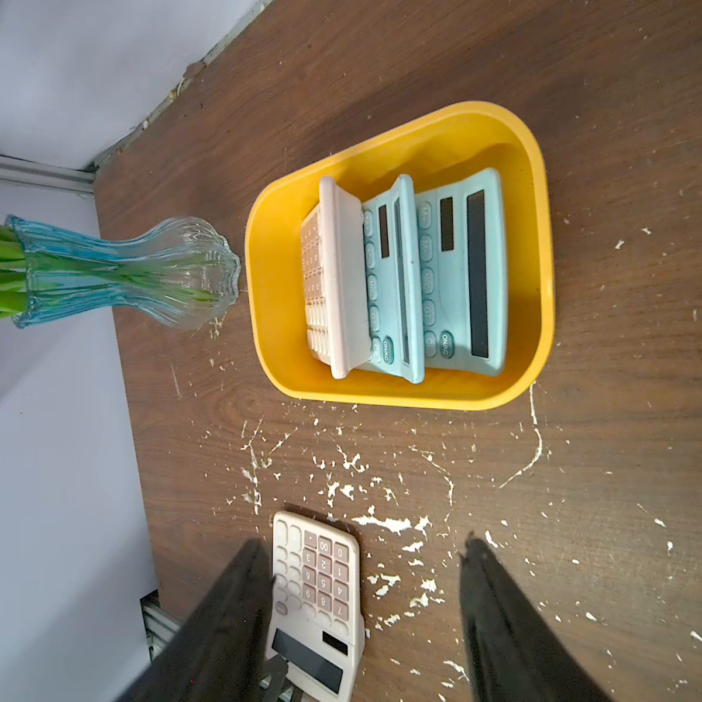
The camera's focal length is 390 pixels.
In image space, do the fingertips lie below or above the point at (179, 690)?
above
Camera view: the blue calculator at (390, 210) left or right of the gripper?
right
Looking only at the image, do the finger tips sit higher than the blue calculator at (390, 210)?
no
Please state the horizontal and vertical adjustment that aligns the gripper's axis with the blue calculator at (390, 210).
right: 0.7 inches; up: 1.8 inches
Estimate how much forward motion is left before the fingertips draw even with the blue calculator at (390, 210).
8.1 inches
